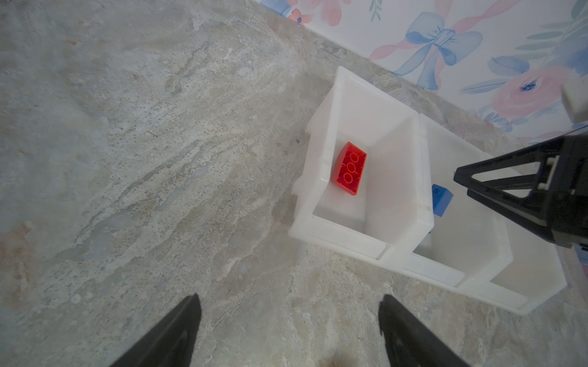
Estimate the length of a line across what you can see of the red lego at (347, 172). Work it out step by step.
True size ≈ 6.1 cm
Endpoints: (342, 188), (356, 146)
Apparent size = √((356 − 342)² + (188 − 146)²) = 44 px
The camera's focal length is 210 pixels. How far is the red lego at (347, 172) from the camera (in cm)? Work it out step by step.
Depth = focal length × true size / apparent size = 210 × 6.1 / 44 = 29.1 cm
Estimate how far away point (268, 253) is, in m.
0.22
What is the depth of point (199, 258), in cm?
19.6
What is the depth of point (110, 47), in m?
0.23
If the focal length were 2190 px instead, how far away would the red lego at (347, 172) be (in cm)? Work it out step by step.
Depth = focal length × true size / apparent size = 2190 × 6.1 / 44 = 303.6 cm
